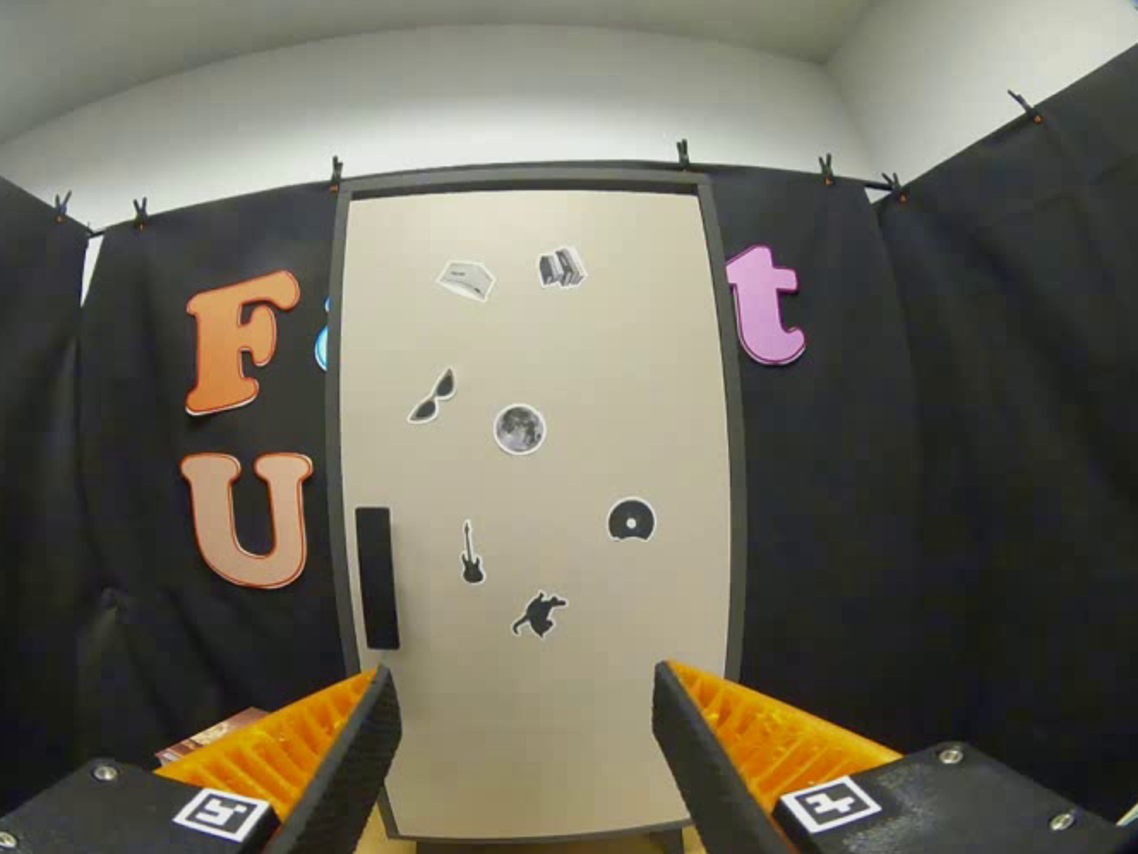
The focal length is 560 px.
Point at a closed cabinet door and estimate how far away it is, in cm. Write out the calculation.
Pixel: (539, 522)
Edges: (344, 507), (741, 501)
Apparent size = sqrt((741 - 344)^2 + (507 - 501)^2) = 397 px
Actual size: about 35.5 cm
Depth = focal length * actual size / apparent size = 560 * 35.5 / 397 = 50.1 cm
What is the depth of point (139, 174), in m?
1.190
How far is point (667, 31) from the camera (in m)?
1.414
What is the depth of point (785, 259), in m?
1.002
